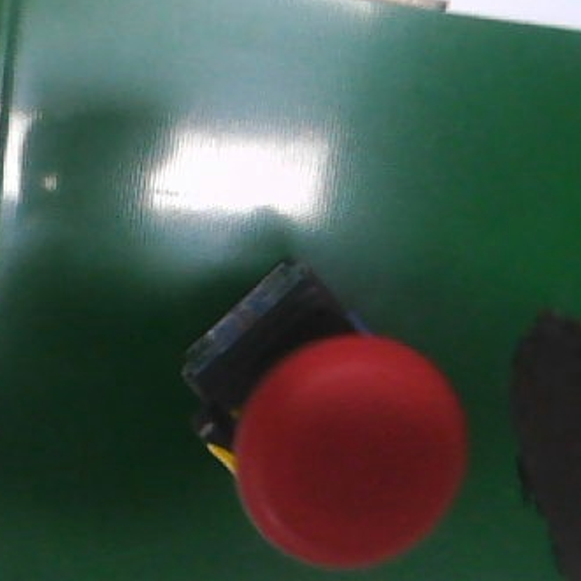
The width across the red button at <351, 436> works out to 4.0 centimeters.
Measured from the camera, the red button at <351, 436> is 14.7 centimeters away.
